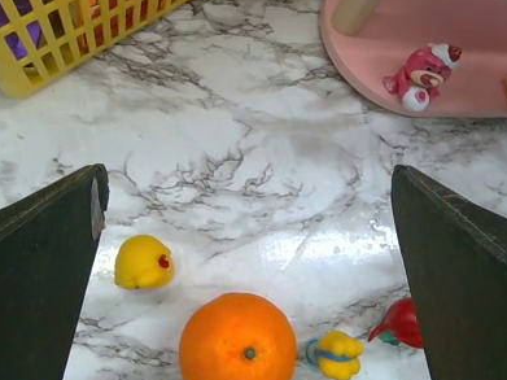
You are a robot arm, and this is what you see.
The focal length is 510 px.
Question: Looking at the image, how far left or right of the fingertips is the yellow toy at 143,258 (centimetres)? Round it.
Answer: Laterally, the yellow toy at 143,258 lies away from the gripper tips by 7cm left.

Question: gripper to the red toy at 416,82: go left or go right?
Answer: The lateral correction needed for the red toy at 416,82 is to the right.

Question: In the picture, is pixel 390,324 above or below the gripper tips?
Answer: Pixel 390,324 appears below the gripper tips in the picture.

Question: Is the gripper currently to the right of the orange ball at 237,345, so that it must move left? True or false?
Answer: true

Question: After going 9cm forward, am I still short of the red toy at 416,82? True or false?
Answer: true

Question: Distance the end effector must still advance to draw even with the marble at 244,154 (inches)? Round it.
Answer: The along-axis distance from the fingertips to the marble at 244,154 works out to 7in.

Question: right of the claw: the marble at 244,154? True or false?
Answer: false

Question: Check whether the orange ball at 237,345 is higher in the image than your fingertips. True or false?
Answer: False.

